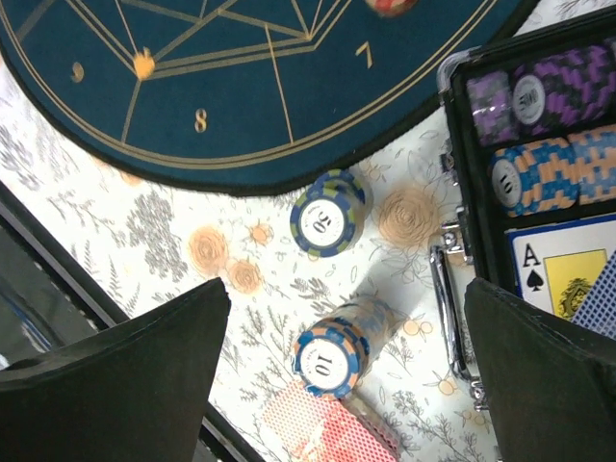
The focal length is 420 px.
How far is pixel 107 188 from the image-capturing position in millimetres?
403

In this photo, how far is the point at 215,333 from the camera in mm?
138

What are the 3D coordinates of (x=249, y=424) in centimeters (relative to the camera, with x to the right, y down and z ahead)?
(-4.9, 16.4, 35.5)

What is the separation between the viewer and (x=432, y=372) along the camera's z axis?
0.934ft

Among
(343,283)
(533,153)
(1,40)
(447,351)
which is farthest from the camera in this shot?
(1,40)

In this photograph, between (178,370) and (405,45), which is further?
(405,45)

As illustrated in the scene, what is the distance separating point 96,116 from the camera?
396mm

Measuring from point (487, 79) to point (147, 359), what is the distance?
214mm

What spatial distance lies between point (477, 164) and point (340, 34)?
0.459 feet

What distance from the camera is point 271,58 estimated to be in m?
0.317

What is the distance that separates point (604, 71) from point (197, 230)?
0.999 ft

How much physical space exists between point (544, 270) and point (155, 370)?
0.212 metres

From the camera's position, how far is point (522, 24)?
9.62 inches

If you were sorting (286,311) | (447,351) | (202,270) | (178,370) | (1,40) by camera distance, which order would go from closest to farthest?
1. (178,370)
2. (447,351)
3. (286,311)
4. (202,270)
5. (1,40)

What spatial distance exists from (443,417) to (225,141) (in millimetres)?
264

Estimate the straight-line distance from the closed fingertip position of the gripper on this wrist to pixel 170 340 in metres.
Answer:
0.064

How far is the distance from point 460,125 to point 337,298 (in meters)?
0.152

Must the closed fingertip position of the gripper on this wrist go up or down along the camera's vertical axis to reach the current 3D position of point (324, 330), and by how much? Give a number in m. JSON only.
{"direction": "down", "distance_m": 0.034}

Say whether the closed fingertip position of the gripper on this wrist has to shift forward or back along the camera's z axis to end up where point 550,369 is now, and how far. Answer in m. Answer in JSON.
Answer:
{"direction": "back", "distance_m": 0.067}

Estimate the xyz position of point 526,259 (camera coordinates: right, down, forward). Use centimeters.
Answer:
(12.6, 1.6, 22.8)

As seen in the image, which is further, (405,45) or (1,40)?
(1,40)

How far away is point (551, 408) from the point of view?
3.19 inches

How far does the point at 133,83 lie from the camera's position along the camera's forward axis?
1.231 ft

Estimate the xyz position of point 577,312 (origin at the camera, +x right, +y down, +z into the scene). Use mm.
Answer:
(151, 46, 219)

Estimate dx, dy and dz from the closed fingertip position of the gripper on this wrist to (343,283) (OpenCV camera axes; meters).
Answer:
(0.013, 0.019, 0.161)

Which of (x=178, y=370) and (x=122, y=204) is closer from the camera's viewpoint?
(x=178, y=370)

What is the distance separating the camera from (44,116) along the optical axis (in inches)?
16.90
